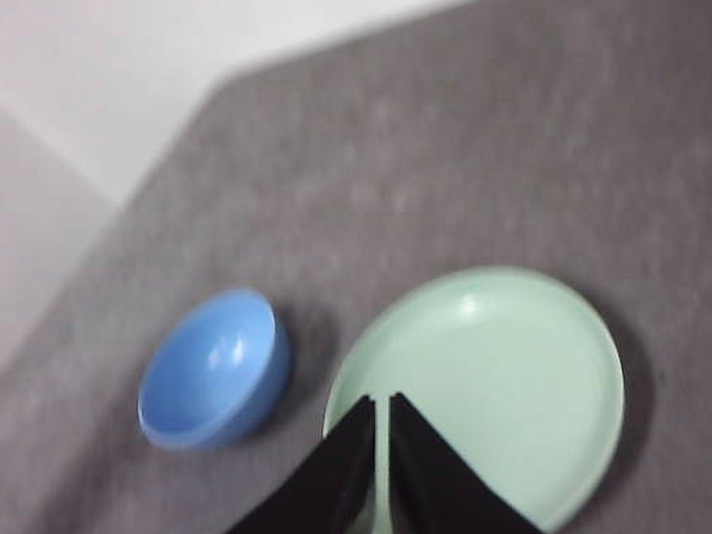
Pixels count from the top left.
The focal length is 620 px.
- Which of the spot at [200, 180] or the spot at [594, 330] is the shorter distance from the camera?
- The spot at [594, 330].
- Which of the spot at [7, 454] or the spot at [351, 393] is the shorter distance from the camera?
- The spot at [351, 393].
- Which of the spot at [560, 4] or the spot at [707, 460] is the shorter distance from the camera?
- The spot at [707, 460].
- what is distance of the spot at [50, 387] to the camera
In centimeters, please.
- 71.5 centimetres.
